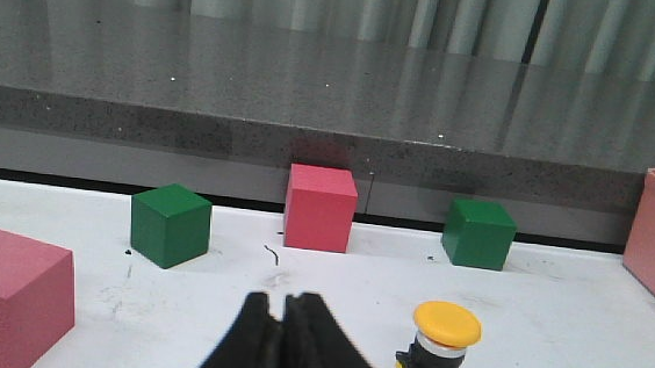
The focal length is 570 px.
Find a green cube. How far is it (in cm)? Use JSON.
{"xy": [171, 218], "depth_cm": 44.5}
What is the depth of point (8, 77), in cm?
55.4
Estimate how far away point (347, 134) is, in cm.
55.0
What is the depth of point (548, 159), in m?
0.565
